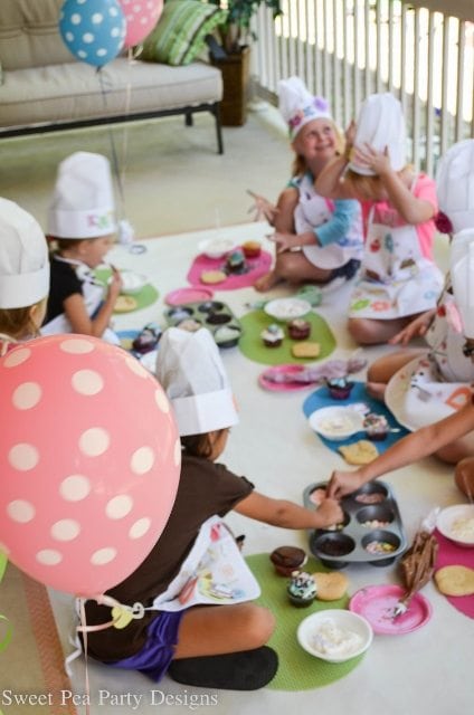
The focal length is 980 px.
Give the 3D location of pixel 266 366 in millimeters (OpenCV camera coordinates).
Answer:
(103, 33, 3428)

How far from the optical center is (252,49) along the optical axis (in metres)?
6.45

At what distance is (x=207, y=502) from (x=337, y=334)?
1613 mm

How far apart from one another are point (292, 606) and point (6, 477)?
1136mm

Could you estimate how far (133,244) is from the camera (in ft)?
14.9

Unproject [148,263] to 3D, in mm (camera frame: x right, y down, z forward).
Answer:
(-394, -418, 4352)

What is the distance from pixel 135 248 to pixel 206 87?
4.64 ft

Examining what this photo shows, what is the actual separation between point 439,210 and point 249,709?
159 cm

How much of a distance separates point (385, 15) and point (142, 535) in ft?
12.5

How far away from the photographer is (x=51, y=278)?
3.14 meters

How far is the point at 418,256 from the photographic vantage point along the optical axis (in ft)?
11.3

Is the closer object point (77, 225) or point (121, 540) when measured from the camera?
point (121, 540)

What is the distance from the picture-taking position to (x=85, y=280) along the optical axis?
322 cm

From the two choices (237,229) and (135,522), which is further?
(237,229)

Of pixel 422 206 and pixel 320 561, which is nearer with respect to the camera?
pixel 320 561

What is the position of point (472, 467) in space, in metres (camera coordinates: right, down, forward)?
(0.63, 0.29, 2.63)

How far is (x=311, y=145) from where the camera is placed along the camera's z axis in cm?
384

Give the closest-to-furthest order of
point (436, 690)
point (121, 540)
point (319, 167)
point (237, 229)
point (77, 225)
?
1. point (121, 540)
2. point (436, 690)
3. point (77, 225)
4. point (319, 167)
5. point (237, 229)

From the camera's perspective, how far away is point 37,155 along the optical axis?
19.7 ft

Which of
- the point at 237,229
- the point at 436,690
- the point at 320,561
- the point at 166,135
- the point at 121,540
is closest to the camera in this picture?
the point at 121,540

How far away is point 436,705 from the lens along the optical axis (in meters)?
2.05

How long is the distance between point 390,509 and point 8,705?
1.05m

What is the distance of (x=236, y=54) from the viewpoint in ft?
19.7
